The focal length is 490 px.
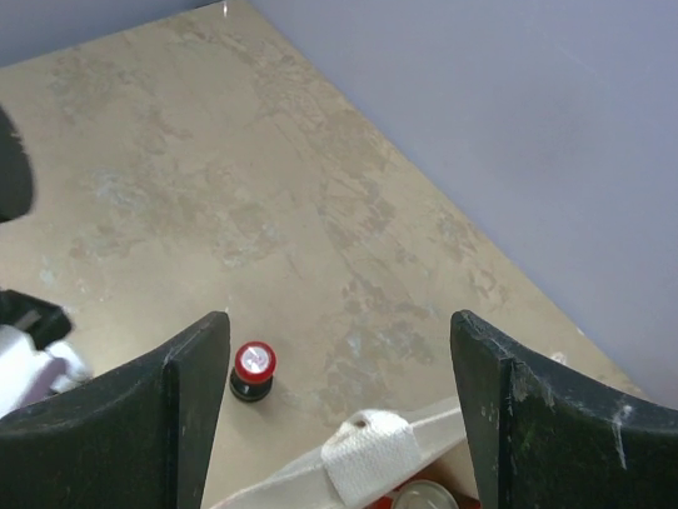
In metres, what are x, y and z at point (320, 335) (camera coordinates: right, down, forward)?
(-0.019, 0.086, 0.520)

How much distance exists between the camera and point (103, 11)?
0.679 m

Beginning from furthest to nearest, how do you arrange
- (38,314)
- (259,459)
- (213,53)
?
(213,53) → (259,459) → (38,314)

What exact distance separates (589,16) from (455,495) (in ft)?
1.363

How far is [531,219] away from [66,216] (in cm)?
51.9

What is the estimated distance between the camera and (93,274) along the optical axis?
501 mm

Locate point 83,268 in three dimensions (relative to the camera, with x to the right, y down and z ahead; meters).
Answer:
(-0.262, 0.014, 0.501)

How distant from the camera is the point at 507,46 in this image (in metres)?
0.497

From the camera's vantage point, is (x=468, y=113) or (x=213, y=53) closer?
(x=468, y=113)

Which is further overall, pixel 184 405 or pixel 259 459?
pixel 259 459

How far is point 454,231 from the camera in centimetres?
62.9

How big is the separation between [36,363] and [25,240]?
345mm

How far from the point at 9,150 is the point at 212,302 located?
31.9 cm

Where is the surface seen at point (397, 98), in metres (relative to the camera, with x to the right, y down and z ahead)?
(0.075, -0.202, 0.639)

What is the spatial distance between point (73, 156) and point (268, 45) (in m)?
0.325

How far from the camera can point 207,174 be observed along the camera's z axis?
592mm

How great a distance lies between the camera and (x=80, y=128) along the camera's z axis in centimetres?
58.6

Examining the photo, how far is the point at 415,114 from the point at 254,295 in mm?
308

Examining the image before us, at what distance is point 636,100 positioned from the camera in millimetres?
431

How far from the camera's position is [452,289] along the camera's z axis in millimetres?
584

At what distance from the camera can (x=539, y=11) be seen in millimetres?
456

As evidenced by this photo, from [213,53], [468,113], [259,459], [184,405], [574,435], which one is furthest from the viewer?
[213,53]
